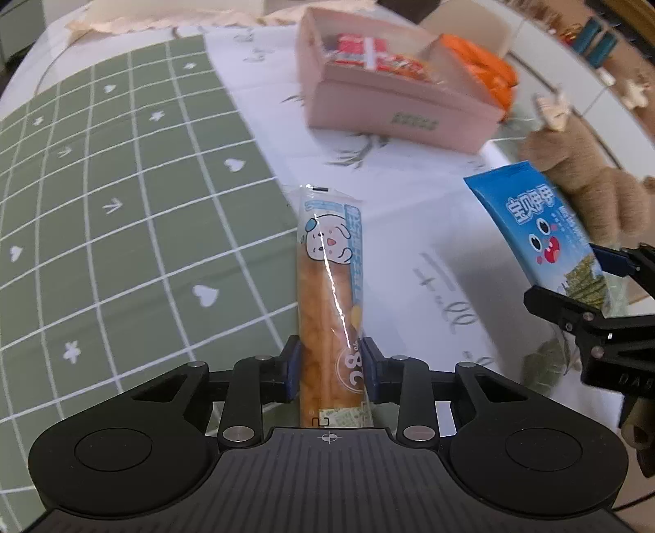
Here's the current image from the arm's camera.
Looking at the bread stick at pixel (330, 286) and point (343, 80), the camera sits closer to the bread stick at pixel (330, 286).
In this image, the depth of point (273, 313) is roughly 168 mm.
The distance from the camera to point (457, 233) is 230 mm.
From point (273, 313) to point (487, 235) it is 190 mm.
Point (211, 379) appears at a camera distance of 89 mm.
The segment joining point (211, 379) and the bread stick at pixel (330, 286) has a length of 70 mm.
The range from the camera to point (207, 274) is 168 mm.
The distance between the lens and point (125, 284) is 152 mm.
